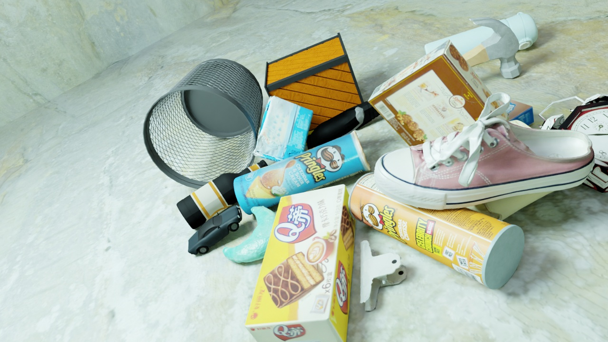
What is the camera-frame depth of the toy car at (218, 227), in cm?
74.2
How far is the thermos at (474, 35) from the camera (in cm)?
88.5
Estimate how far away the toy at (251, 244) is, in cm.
69.5
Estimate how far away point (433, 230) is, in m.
0.517
